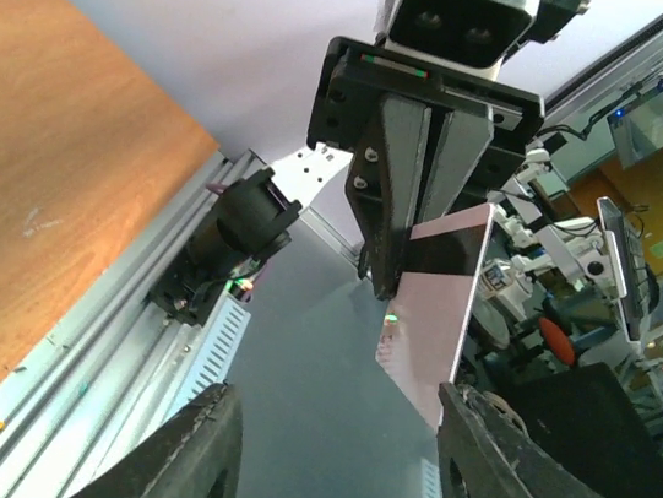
Say the depth of the card located at (436, 315). Tell me briefly.
In this image, the depth of the card located at (436, 315) is roughly 13.0 centimetres.
what is distance of pixel (158, 341) to the camera
Tell me briefly.
Seen from the camera, pixel (158, 341) lies at a depth of 49.2 centimetres.
Give me the depth of pixel (431, 88). Tell me briefly.
Seen from the camera, pixel (431, 88) lies at a depth of 19.9 centimetres.
